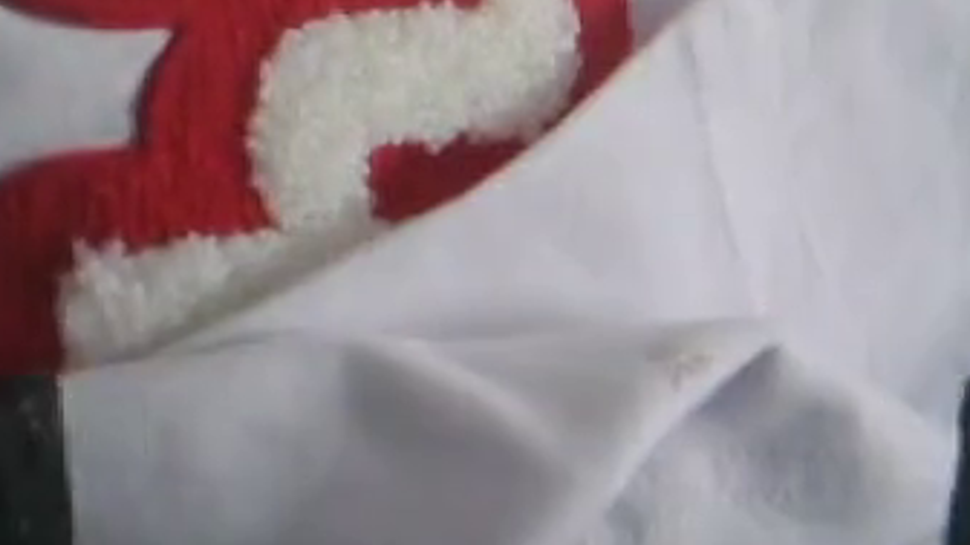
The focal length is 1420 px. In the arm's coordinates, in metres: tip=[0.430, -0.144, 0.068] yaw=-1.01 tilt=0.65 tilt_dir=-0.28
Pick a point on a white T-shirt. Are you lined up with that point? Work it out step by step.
White T-shirt: at (541, 483)
Where the gripper would land if lowered vertically: (336, 414)
Gap right in the picture ≈ 0.022 m
Gap up in the picture ≈ -0.009 m
Picture right, in the arm's axes = (cos(yaw), sin(yaw)) = (cos(-1.01), sin(-1.01)) = (0.532, -0.847)
Picture up, in the arm's axes = (-sin(yaw), cos(yaw)) = (0.847, 0.532)
Move = gap right × picture right + gap up × picture up = 0.022 × (0.532, -0.847) + (-0.009) × (0.847, 0.532) = (0.004, -0.023) m
Target = tip + move = (0.430, -0.144) + (0.004, -0.023) = (0.434, -0.167) m
Distance to move = √(0.004² + (-0.023)²) = 0.023 m
Lined up (within 0.02 m)? 0.023 ≥ 0.02, so no
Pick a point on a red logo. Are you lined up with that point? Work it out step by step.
Red logo: at (267, 64)
Where the gripper would land if lowered vertically: (336, 414)
Gap right in the picture ≈ -0.007 m
Gap up in the picture ≈ 0.039 m
Picture right, in the arm's axes = (cos(yaw), sin(yaw)) = (cos(-1.01), sin(-1.01)) = (0.532, -0.847)
Picture up, in the arm's axes = (-sin(yaw), cos(yaw)) = (0.847, 0.532)
Move = gap right × picture right + gap up × picture up = -0.007 × (0.532, -0.847) + 0.039 × (0.847, 0.532) = (0.029, 0.027) m
Target = tip + move = (0.430, -0.144) + (0.029, 0.027) = (0.459, -0.117) m
Distance to move = √(0.029² + 0.027²) = 0.040 m
Lined up (within 0.02 m)? 0.040 ≥ 0.02, so no
